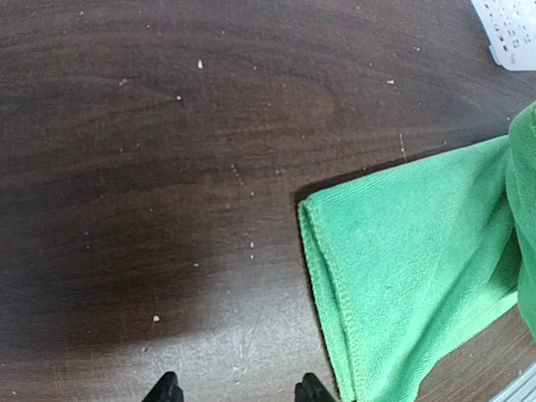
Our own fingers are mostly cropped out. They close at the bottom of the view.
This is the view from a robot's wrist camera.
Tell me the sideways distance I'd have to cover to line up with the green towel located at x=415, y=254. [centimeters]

I'd say 10.6 cm to the right.

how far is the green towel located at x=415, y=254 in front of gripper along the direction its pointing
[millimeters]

It's 89 mm.

